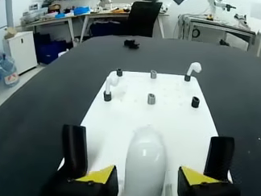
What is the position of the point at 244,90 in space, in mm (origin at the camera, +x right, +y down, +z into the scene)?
(222, -16, 279)

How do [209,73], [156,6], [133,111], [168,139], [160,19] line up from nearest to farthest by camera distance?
[168,139] < [133,111] < [209,73] < [156,6] < [160,19]

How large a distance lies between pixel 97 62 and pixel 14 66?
2211mm

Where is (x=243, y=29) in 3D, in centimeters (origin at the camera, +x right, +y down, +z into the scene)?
(152.0, -97.0, 182.0)

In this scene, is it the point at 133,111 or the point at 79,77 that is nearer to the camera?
the point at 133,111

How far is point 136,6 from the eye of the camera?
69.84 inches

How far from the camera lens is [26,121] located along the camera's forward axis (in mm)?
209

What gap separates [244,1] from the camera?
2137 mm

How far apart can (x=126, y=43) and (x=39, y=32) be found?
3146 mm

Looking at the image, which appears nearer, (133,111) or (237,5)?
(133,111)

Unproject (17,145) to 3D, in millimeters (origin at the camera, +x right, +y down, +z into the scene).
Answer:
(-142, 56, 171)

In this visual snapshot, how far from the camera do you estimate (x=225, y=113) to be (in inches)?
8.53

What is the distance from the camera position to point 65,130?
0.132 meters

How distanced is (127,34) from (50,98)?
1892mm

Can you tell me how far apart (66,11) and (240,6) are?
10.338 feet

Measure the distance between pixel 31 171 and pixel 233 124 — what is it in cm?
25.0

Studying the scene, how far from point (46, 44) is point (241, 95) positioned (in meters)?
2.921

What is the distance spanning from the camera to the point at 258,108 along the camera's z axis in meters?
0.228

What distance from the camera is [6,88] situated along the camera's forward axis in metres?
1.949

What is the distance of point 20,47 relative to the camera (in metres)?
2.127

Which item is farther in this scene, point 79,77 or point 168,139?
point 79,77

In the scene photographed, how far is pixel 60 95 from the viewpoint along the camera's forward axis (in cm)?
26.6

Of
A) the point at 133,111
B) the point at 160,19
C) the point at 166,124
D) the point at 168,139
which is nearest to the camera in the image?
the point at 168,139
